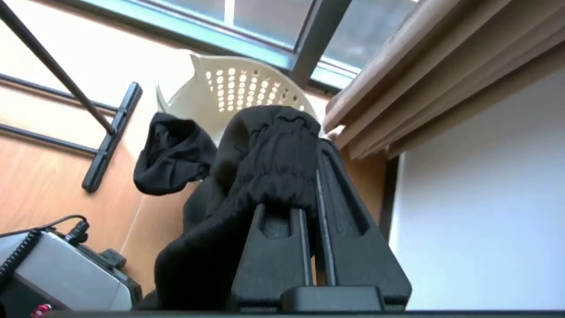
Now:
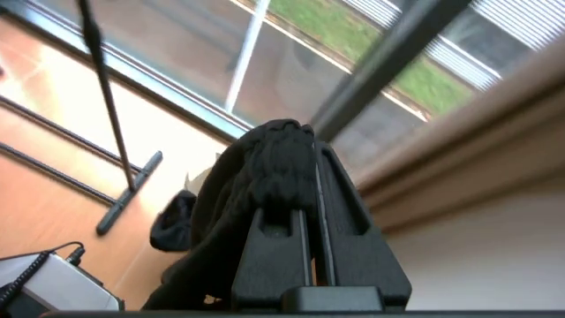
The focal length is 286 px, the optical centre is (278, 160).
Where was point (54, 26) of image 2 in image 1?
out of view
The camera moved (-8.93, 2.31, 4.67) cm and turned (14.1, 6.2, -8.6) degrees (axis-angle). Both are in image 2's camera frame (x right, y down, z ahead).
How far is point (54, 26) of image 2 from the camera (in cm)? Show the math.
Match in image 1: out of view, so can't triangulate
Depth by eye ≈ 135.7 cm
